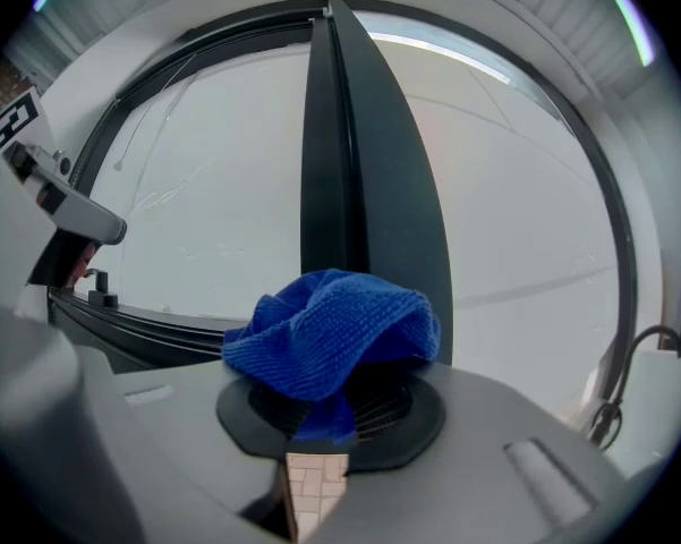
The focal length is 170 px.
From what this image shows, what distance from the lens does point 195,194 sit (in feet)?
0.67

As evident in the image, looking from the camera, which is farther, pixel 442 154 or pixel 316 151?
pixel 442 154

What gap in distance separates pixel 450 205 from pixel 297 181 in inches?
8.95

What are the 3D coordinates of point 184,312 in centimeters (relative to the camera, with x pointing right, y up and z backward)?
(-22.8, -6.3, -19.4)

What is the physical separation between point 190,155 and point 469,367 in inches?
23.36

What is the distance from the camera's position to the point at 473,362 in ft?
0.68

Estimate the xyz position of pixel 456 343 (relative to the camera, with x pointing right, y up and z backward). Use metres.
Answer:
(0.162, -0.103, -0.207)

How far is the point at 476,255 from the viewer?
0.22m

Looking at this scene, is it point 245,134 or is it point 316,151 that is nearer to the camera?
point 316,151

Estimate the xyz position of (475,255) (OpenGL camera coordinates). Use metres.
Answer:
(0.201, 0.022, -0.217)

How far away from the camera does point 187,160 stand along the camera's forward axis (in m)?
0.21

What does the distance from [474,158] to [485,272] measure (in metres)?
0.21

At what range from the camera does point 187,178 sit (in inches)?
8.12

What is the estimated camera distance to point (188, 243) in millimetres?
201

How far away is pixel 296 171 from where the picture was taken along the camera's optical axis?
0.704 ft

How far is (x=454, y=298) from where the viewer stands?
0.21m

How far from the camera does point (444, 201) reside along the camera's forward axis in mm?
220

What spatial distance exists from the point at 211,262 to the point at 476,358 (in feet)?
1.35

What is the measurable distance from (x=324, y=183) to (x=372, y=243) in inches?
2.54

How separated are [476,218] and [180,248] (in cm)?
46.2

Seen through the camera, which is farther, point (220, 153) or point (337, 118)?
point (220, 153)
